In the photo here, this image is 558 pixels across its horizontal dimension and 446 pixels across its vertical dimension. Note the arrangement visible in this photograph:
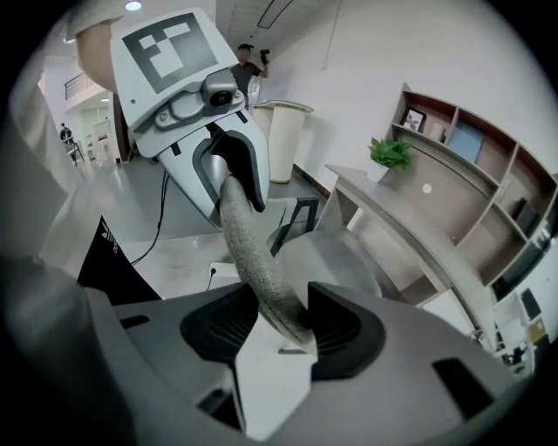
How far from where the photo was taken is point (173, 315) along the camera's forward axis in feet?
0.130

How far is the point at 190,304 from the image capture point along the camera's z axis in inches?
1.97

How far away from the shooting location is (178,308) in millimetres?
45

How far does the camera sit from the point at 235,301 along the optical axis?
69mm

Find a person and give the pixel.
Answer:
(247, 63)

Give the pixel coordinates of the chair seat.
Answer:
(336, 252)

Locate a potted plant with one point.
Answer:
(389, 154)

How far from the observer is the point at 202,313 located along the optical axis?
0.048 m
